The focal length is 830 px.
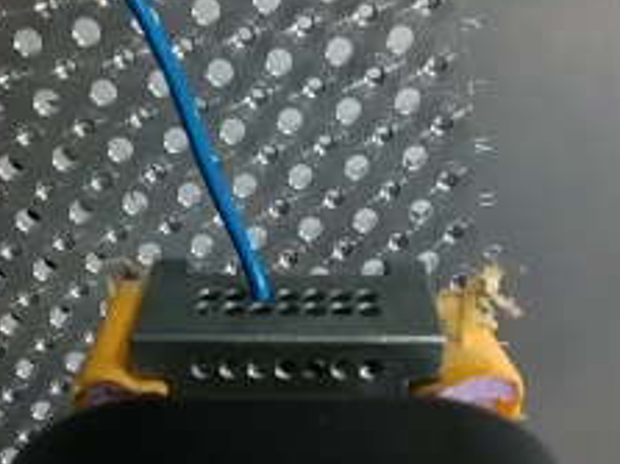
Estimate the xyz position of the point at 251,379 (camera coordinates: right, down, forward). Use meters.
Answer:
(-0.008, 0.021, 0.116)

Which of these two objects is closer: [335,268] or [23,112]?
[23,112]

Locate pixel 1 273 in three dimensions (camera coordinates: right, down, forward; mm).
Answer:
(-117, 16, 312)

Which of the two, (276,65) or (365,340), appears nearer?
(365,340)

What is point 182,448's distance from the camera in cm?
8.0

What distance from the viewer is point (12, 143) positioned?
289 mm

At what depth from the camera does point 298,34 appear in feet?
0.900

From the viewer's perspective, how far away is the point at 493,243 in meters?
0.302

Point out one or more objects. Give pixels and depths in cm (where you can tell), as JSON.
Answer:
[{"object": "black connector", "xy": [282, 323], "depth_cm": 11.6}, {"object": "blue cable", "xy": [182, 98]}]

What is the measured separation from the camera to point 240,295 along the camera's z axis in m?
0.123

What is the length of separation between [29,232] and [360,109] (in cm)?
12.8

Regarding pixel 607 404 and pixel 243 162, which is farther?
pixel 607 404

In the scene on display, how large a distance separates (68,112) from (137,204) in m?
0.040

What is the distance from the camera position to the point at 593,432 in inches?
13.10

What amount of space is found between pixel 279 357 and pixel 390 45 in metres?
0.182

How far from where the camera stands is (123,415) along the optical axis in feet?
0.277

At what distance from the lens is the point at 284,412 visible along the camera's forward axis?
86mm
